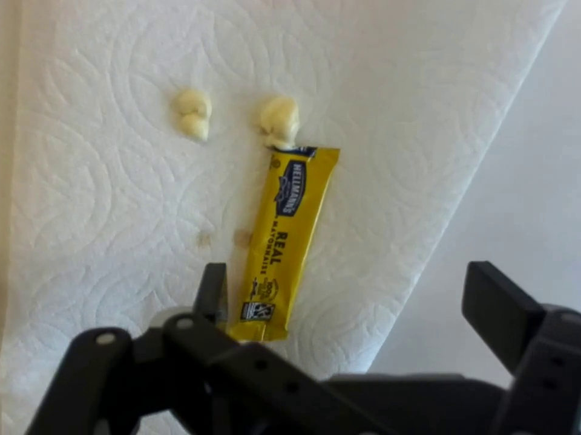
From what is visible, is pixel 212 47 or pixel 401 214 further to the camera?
pixel 401 214

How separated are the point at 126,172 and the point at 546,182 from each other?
0.193 m

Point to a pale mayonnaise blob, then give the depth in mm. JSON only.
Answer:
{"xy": [279, 118], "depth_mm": 154}

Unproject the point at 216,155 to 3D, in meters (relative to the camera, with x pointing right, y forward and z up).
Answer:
(-0.027, 0.161, 0.023)

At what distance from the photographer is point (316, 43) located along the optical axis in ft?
0.496

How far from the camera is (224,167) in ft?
0.539

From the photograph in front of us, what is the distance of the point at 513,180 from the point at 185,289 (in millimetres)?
160

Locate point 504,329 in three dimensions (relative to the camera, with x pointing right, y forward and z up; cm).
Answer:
(6.4, 13.8, -3.4)

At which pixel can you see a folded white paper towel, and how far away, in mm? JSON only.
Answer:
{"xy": [88, 181], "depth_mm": 159}

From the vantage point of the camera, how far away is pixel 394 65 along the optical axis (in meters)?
0.158

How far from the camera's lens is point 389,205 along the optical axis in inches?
7.26

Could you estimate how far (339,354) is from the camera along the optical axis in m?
0.221

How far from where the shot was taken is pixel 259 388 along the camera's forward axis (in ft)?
0.275

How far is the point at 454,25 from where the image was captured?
0.154 metres

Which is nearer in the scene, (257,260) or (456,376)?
(456,376)

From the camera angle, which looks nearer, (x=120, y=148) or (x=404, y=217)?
(x=120, y=148)

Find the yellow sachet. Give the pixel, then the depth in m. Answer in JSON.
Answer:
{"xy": [277, 253], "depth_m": 0.181}

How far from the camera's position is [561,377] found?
90mm

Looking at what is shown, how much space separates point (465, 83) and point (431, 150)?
0.084 ft
